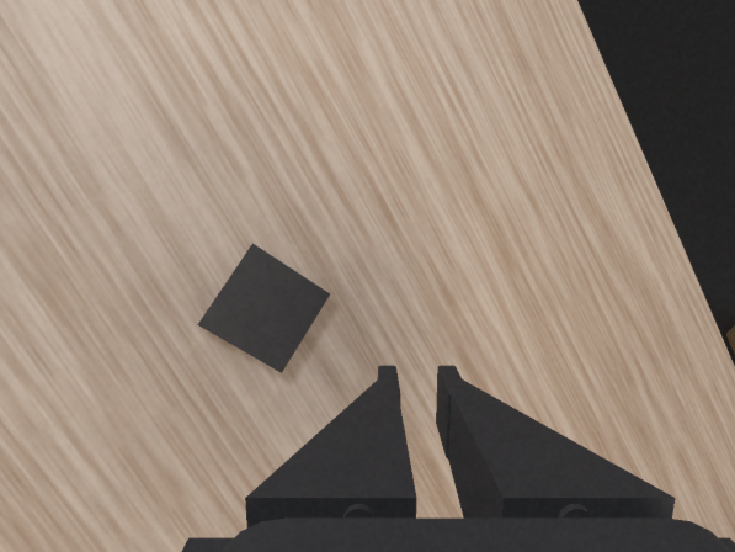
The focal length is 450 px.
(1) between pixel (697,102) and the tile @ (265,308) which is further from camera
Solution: Pixel (697,102).
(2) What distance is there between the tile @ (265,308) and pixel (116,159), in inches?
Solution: 4.2 inches.
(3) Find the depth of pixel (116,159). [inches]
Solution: 9.0 inches.
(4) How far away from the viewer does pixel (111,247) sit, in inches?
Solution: 9.0 inches.
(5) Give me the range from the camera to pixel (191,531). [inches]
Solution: 9.3 inches.
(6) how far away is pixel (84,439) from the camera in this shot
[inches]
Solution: 8.7 inches.
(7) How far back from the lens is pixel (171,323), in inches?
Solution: 9.3 inches.
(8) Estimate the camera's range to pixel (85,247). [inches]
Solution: 8.8 inches.
